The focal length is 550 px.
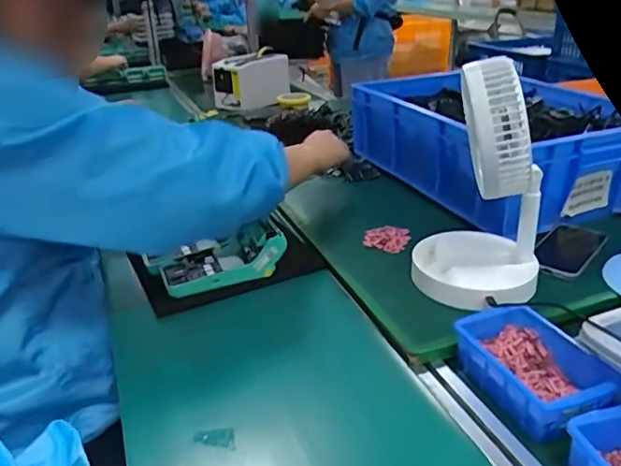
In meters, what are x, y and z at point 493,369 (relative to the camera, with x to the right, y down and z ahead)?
(0.181, 0.135, 0.548)

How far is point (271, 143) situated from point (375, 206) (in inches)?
16.30

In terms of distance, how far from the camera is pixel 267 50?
152.2cm

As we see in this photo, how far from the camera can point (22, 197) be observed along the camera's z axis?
601 mm

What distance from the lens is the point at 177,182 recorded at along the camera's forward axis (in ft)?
2.031

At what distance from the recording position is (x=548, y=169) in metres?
0.740

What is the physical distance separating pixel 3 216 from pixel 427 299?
1.648 feet

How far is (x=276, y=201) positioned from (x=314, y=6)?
1.366 meters

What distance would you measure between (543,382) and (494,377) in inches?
2.34

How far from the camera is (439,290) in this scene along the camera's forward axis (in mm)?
680

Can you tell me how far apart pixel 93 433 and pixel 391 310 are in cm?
42.4

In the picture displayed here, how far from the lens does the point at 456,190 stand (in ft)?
2.869

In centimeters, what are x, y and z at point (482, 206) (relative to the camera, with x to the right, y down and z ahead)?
(24.7, -3.8, 79.6)

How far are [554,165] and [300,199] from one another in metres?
0.450

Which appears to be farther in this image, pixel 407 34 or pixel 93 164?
pixel 407 34

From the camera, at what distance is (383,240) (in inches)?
31.31

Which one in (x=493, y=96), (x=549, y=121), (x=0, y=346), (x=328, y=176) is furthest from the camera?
(x=328, y=176)

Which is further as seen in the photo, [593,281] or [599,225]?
[599,225]

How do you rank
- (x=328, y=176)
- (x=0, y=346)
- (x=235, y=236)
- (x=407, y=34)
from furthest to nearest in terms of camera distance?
1. (x=407, y=34)
2. (x=328, y=176)
3. (x=235, y=236)
4. (x=0, y=346)

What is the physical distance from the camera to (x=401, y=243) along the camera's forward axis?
79.8 cm

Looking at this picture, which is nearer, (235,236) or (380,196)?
(235,236)

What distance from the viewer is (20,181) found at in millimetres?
588

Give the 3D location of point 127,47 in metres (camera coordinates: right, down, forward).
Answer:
(-0.658, -0.668, 1.988)
